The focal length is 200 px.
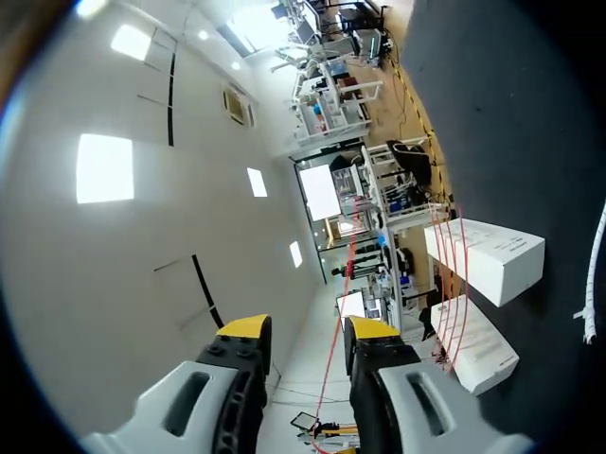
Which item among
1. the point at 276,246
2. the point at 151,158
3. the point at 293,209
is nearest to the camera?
the point at 151,158

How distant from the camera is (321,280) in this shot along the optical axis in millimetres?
6314

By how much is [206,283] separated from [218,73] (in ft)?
12.526

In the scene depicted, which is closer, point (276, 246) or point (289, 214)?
point (276, 246)

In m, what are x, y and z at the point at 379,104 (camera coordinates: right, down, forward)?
(1.197, -2.143, 2.713)

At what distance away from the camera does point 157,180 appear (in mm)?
1503

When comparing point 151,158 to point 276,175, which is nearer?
point 151,158

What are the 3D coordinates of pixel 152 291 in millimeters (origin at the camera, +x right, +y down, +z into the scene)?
(-1294, 502, 1236)

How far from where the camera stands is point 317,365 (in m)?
2.807

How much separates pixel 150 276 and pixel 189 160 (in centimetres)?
145.3

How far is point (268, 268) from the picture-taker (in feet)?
11.377

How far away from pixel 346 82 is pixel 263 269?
4.199 m

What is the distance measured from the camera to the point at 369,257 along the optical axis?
416.5cm

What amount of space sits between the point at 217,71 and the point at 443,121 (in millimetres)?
4274

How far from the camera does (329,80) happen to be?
2.213 metres

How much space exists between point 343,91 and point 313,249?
4.667 metres

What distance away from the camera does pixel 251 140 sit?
12.473 ft

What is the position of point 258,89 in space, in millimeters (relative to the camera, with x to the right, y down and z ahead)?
(-1332, -3786, 4202)

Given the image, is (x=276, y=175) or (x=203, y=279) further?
(x=276, y=175)

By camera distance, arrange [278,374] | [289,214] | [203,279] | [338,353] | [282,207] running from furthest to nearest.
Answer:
[289,214] → [282,207] → [338,353] → [278,374] → [203,279]

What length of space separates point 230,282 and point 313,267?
4042 millimetres

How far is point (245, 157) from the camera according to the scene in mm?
3476

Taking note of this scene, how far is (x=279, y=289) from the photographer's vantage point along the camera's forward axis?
3675 mm
